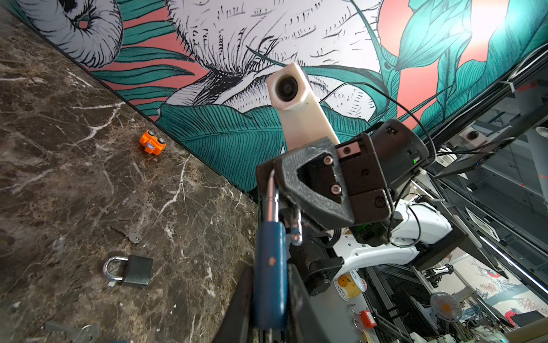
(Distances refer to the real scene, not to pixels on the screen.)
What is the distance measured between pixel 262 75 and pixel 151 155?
31.8cm

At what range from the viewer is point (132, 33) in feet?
1.47

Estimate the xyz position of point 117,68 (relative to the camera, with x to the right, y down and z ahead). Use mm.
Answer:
(-376, -225, 478)

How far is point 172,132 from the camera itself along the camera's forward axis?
1.827 feet

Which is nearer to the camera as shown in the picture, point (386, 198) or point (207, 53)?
point (386, 198)

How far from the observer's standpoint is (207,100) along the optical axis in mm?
522

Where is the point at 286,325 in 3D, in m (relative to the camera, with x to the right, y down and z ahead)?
(0.006, 0.047, 0.061)

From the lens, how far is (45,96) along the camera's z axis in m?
0.30

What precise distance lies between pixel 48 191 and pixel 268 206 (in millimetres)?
299

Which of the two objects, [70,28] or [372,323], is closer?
[70,28]

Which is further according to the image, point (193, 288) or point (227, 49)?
point (227, 49)

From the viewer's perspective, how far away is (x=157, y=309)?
0.773 ft

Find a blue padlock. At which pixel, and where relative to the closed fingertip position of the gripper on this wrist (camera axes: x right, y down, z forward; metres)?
[270, 267], offset (0.002, -0.015, -0.022)

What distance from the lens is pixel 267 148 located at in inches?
23.46

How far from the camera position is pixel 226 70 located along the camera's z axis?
0.49 m

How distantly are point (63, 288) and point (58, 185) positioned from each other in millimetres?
122

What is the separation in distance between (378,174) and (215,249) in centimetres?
31.3

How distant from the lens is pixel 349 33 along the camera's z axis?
46.5cm

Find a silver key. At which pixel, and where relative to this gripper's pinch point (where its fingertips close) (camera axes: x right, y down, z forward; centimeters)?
(130, 236), offset (-18.7, 4.0, 16.8)
